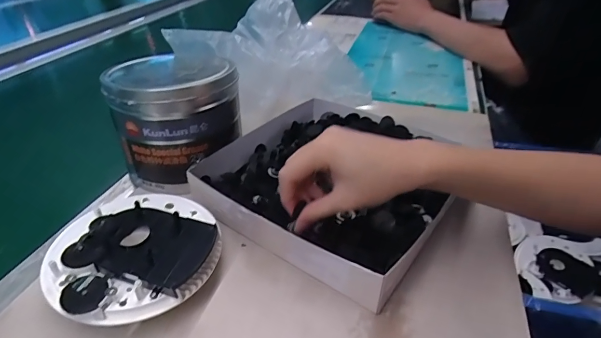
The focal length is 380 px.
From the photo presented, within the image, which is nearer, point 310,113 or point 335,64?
point 335,64

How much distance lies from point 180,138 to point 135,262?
0.411 ft

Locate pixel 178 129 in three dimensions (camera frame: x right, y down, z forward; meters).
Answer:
(-0.111, -0.036, 0.346)

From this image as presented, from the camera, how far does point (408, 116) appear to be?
0.539m

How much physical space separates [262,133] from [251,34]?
0.192 meters

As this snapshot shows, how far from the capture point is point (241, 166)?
407mm

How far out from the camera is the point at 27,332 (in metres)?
0.258

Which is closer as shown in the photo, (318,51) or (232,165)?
(232,165)

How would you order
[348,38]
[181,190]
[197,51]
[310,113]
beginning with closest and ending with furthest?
1. [181,190]
2. [197,51]
3. [310,113]
4. [348,38]

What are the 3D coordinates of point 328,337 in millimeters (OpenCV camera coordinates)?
(19, 116, 262)

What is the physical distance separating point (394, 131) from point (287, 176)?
0.178 meters

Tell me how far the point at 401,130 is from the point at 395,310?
20.9 cm

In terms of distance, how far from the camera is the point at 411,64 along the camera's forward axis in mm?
714

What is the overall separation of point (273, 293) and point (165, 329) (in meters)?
0.080

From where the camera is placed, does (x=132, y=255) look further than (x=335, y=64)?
No

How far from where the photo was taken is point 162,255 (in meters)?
0.274

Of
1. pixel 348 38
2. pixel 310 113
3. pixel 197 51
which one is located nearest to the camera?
pixel 197 51

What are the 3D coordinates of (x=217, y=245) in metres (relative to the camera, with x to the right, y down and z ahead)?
(-0.066, 0.060, 0.299)

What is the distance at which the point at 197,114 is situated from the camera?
347mm

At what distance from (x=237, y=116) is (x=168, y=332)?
21.8 centimetres

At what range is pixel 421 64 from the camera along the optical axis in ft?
2.333

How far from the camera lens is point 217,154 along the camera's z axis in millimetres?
372

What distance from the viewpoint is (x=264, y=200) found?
1.142 feet
